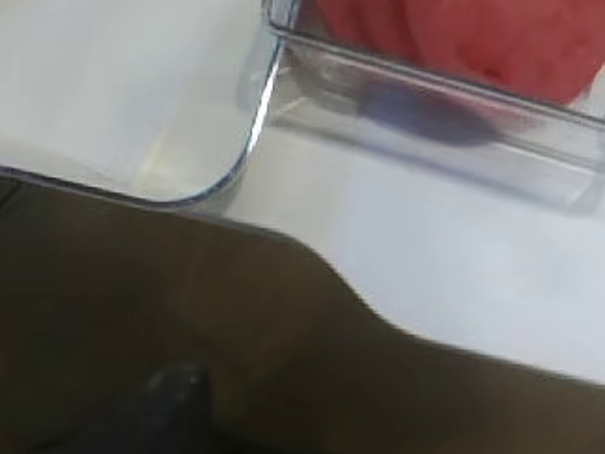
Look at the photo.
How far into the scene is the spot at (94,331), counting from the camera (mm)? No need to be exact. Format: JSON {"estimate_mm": 1210}
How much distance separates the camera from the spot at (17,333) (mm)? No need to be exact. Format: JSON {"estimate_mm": 1230}
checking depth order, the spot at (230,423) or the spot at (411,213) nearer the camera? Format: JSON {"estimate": "spot at (411,213)"}
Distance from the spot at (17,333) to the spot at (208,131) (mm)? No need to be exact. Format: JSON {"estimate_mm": 972}
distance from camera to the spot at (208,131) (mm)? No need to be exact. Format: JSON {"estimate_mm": 331}
